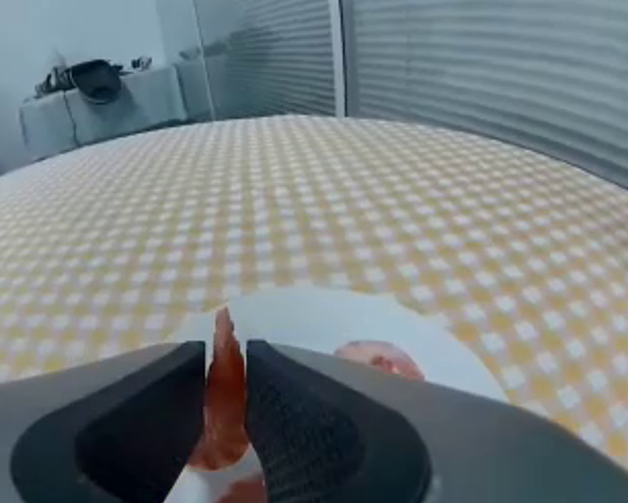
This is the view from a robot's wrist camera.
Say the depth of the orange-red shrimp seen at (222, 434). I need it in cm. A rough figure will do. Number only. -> 10
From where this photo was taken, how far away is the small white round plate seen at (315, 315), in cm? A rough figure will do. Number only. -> 16
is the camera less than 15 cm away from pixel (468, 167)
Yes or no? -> No
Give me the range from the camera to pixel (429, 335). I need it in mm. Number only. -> 147
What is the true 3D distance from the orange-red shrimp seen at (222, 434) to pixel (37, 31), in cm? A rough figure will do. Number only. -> 301
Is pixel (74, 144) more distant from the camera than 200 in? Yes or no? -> No
